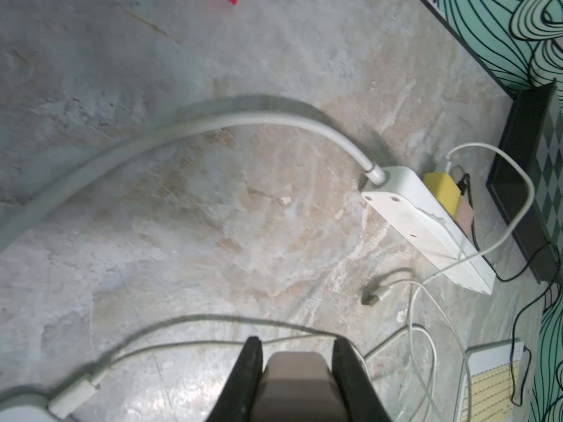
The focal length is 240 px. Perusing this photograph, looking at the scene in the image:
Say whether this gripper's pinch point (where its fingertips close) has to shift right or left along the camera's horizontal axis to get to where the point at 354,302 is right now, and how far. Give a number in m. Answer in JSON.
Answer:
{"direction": "right", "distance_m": 0.063}

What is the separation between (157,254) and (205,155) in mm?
61

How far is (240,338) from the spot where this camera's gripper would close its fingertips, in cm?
8.6

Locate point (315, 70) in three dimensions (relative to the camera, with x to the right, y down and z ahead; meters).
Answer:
(0.027, -0.101, 0.183)

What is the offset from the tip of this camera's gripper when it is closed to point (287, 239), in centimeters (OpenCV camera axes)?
(-0.1, -3.2, 8.5)

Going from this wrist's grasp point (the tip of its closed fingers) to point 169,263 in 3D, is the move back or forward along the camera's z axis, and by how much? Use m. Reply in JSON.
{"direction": "forward", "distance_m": 0.049}

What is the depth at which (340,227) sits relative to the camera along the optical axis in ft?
0.667

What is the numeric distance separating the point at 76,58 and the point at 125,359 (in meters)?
0.148

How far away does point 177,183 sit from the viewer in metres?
0.143

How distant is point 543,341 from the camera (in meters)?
0.551

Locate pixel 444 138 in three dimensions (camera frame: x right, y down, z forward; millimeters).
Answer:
(194, -81, 272)

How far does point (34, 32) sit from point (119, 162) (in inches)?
2.38

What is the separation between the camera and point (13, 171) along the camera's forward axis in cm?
11.4

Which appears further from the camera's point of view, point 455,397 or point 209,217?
point 455,397

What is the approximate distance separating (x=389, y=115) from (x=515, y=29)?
0.243 meters

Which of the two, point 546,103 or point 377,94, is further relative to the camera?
point 546,103

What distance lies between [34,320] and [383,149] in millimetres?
261

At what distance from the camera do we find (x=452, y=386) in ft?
1.047

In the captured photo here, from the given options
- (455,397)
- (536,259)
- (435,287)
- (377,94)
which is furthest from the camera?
(536,259)

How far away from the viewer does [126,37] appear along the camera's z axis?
0.426 feet

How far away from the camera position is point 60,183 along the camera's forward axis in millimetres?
120

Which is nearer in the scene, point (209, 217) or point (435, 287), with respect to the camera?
point (209, 217)

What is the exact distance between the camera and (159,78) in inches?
5.41

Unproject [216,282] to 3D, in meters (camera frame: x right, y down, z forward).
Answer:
(-0.042, 0.044, 0.156)

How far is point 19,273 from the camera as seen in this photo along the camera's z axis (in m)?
0.115

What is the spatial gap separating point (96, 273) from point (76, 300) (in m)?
0.015

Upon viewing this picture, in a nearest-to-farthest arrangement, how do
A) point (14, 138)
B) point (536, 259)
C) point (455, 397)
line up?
1. point (14, 138)
2. point (455, 397)
3. point (536, 259)
